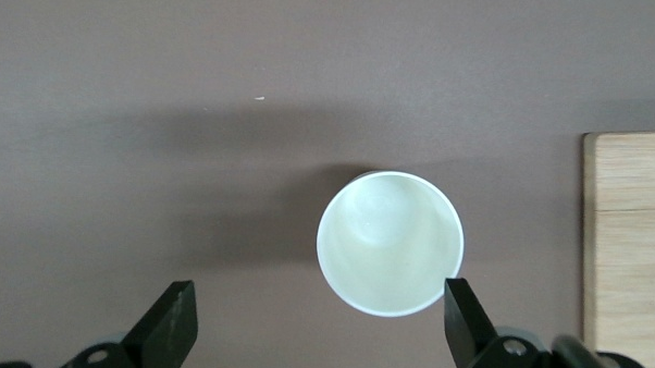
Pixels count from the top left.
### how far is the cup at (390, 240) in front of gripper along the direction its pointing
About 4.8 inches.

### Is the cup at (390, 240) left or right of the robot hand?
Right.

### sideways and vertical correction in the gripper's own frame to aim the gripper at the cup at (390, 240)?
Right 1.6 inches, down 1.1 inches.

